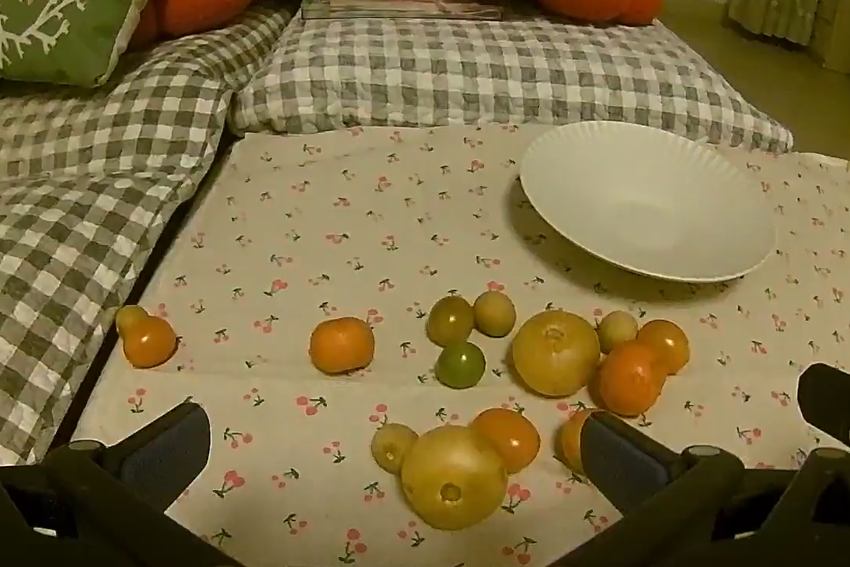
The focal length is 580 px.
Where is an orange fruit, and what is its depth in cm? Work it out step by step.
Location: (341, 345)
Edge pixels: (308, 352), (373, 337)
Size in the image = sqrt((373 - 308)**2 + (352 - 337)**2) = 67 px
True size ~ 4.0 cm
Depth = focal length * true size / size in the image = 580 * 4.0 / 67 = 34.6 cm
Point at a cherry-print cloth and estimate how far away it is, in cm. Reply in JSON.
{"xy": [371, 222], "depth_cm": 46.2}
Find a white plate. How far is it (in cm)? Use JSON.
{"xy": [652, 201], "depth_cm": 46.5}
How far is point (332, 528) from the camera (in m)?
0.276
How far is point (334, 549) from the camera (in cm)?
26.7
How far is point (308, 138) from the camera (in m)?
0.557
